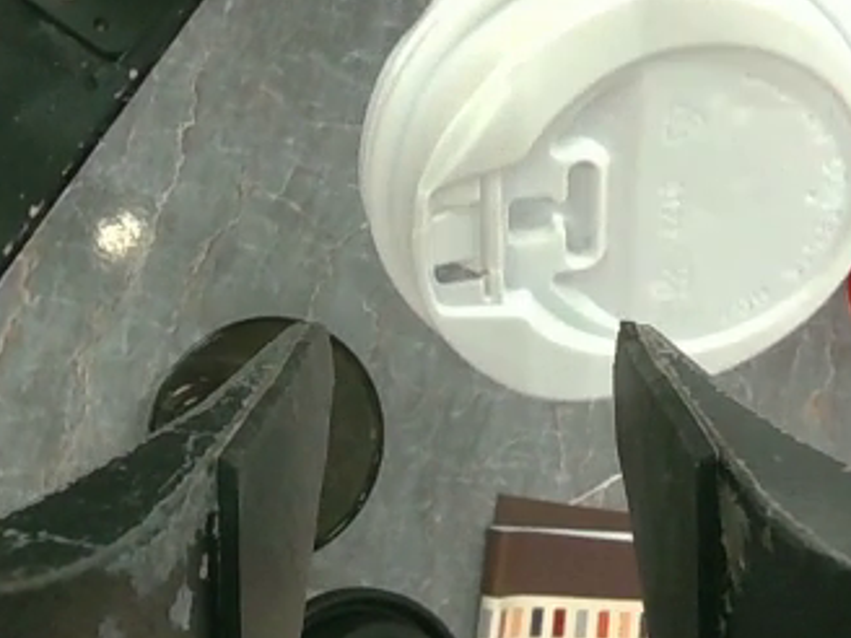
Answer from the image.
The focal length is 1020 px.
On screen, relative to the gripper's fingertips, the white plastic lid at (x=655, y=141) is higher.
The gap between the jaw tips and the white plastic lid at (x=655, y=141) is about 4.6 cm.
